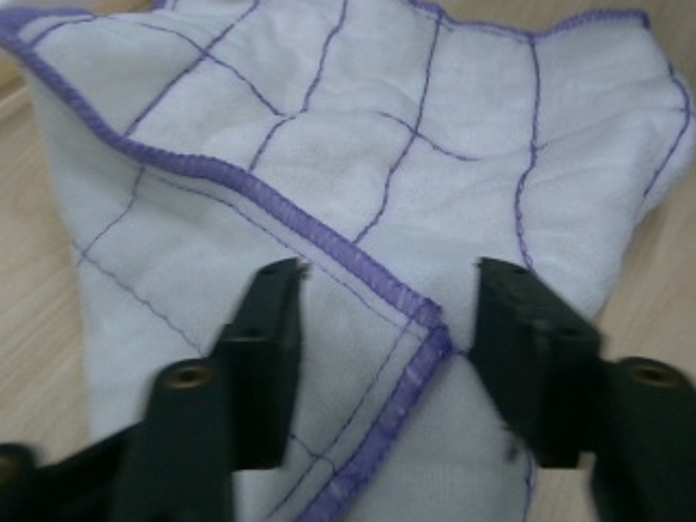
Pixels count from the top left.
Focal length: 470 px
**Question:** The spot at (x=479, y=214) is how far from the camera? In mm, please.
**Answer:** 141 millimetres

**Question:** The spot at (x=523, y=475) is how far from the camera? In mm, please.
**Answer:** 95 millimetres

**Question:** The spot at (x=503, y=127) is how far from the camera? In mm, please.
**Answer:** 177 millimetres

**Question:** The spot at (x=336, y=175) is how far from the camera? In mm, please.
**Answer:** 160 millimetres

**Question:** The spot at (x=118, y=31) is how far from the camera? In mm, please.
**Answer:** 159 millimetres

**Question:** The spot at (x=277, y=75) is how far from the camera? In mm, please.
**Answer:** 183 millimetres

